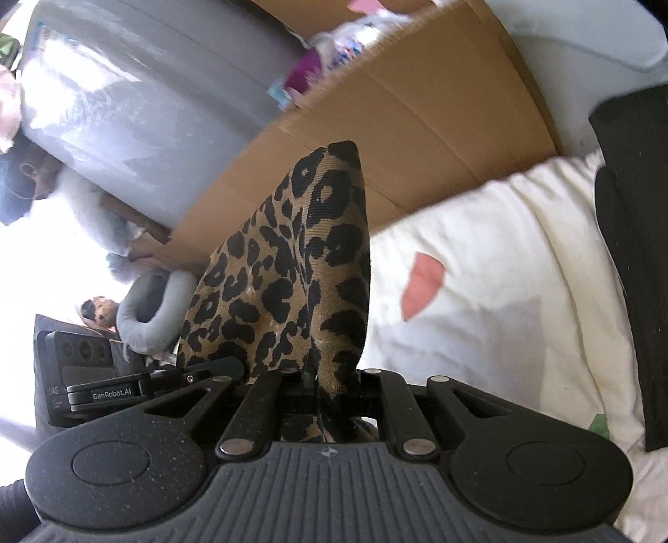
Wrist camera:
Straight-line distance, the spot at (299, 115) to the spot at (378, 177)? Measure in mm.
It's about 118 millimeters.
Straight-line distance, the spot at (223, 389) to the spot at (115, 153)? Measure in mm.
It's about 610 millimeters.
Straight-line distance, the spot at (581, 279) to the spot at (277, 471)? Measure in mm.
It's about 243 millimeters.
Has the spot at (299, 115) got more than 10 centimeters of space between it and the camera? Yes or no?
Yes
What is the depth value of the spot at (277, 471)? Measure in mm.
Close to 49 millimeters.
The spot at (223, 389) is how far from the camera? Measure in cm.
Estimated at 8 centimeters.
